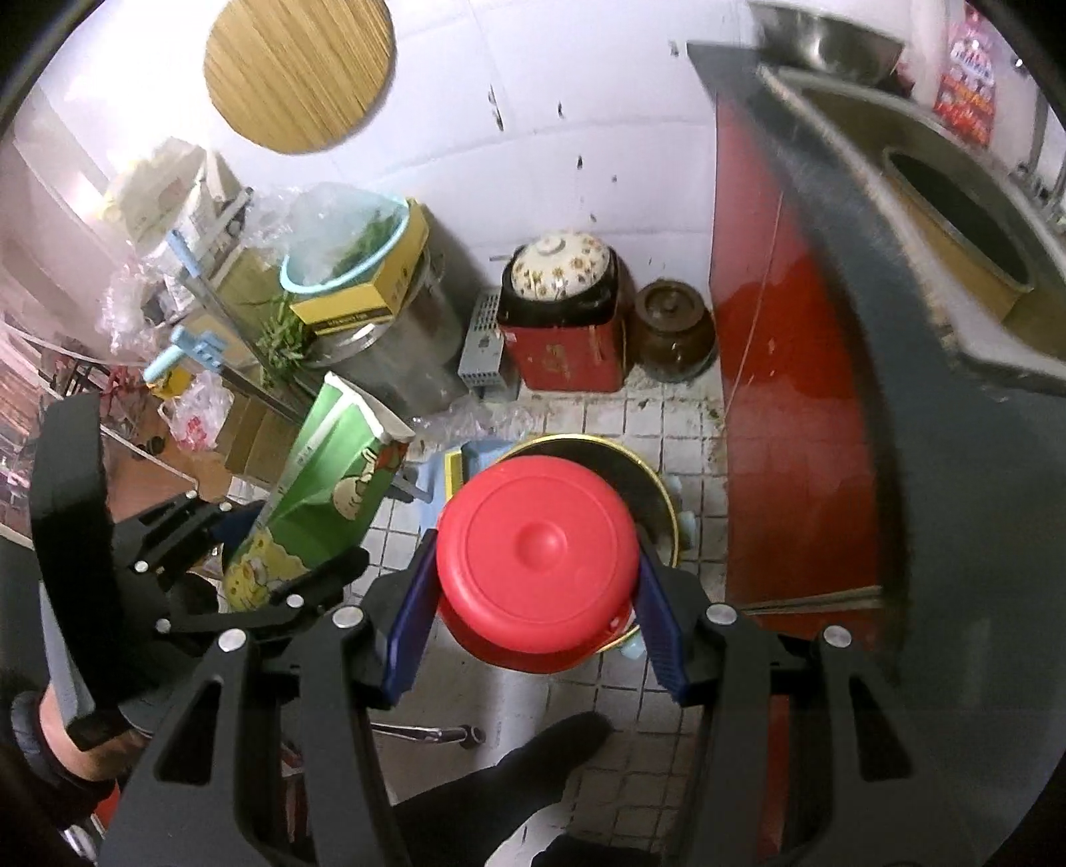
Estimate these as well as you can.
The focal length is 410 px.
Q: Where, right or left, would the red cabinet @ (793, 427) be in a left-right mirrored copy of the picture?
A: Left
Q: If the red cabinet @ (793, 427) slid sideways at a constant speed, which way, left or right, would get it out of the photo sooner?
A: Right
